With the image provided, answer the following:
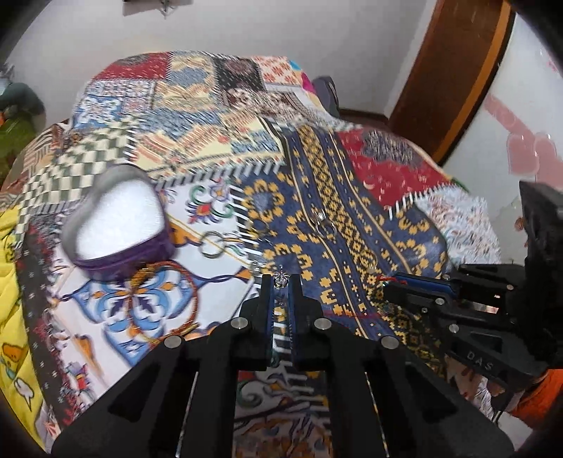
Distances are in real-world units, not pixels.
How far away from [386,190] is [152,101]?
536 mm

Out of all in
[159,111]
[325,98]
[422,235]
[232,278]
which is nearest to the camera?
[232,278]

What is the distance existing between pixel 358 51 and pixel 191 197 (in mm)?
1827

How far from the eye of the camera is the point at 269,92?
526 mm

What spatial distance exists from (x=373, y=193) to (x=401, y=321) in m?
0.148

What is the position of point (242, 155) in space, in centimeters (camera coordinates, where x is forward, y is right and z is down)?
(20.8, -4.0, -7.2)

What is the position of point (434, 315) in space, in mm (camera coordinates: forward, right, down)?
(108, 100, 58)

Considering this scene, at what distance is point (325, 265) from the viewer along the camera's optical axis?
17.6cm

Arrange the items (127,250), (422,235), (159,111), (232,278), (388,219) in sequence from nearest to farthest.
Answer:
(127,250) → (232,278) → (422,235) → (388,219) → (159,111)

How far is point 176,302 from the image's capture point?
131 millimetres

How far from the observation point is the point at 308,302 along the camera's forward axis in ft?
0.316

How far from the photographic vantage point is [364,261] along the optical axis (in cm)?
19.3

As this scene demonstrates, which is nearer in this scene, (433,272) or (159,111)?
(433,272)

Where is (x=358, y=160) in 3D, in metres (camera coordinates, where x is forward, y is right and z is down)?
(0.269, 0.102, -0.089)

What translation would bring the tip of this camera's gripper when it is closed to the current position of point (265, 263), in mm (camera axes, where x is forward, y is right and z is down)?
(38, -13, -6)

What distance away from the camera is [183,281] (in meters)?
0.143

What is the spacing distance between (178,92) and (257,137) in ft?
1.251

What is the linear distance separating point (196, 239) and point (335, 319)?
0.125 metres

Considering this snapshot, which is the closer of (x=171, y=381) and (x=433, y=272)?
(x=171, y=381)

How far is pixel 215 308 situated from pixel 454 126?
4.276ft

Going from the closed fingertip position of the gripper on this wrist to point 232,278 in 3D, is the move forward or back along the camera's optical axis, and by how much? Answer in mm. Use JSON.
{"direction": "forward", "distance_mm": 24}

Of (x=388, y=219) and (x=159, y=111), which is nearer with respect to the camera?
(x=388, y=219)

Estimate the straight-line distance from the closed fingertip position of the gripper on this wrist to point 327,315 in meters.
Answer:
0.045

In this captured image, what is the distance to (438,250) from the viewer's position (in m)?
0.168

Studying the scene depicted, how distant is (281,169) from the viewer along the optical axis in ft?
0.727

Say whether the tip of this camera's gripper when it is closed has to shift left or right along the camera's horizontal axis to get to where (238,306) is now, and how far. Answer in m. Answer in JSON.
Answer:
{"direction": "left", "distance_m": 0.031}

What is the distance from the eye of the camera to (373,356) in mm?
63
